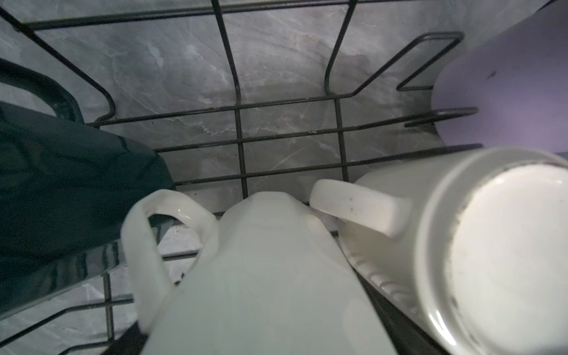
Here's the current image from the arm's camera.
lens-to-point column 458, row 136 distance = 13.8 cm
nearer to lens (the dark green mug at column 61, row 184 / point column 365, row 56) = the dark green mug at column 61, row 184
distance from camera to point column 491, row 239 = 6.7 cm
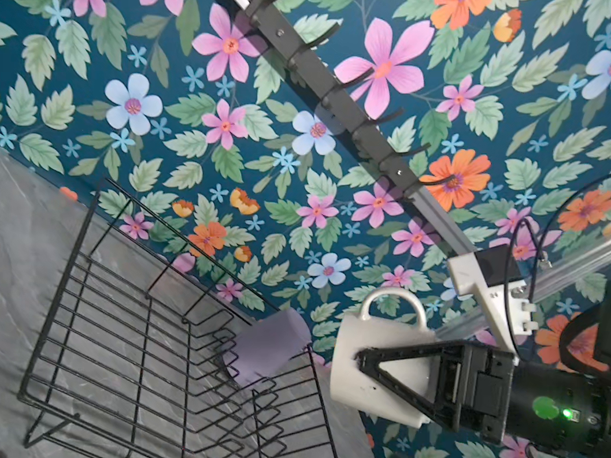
lens-to-point column 138, row 151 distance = 60.2 cm
nearer to lens (the white mug at column 373, row 326 / point column 129, row 155) = the white mug at column 373, row 326
distance from camera to point column 301, row 444 = 71.0 cm
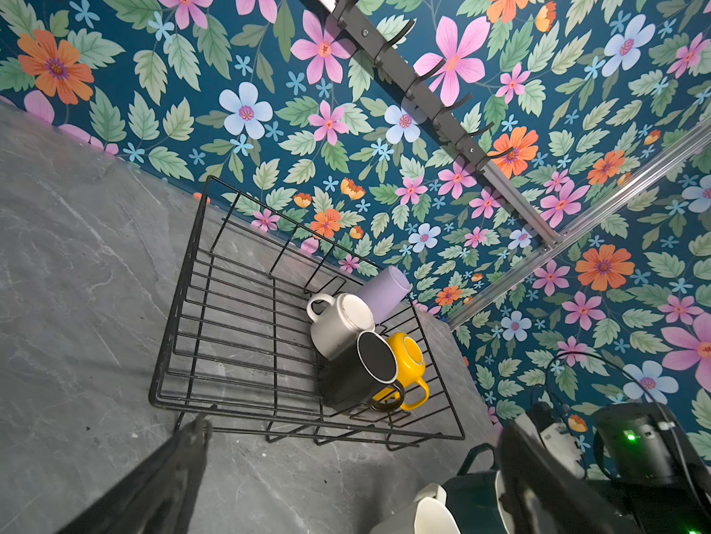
lens-to-point column 67, row 56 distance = 43.6 cm
nearer to lens (point column 258, row 292 / point column 145, row 379) = point column 145, row 379
distance from camera to point column 269, row 293 = 54.5 cm
